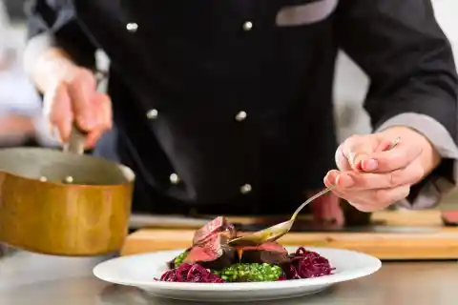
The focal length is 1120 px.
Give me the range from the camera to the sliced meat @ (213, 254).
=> 1.09 m
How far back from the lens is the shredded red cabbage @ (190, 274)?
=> 1.07 m
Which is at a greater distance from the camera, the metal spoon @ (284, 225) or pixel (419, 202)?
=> Pixel (419, 202)
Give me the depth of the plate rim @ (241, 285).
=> 1.02 m
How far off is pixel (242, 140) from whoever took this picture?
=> 1.54 m
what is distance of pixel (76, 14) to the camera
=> 1.52 m
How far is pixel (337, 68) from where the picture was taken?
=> 1.60 m
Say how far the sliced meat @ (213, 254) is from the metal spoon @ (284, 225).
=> 0.08 m
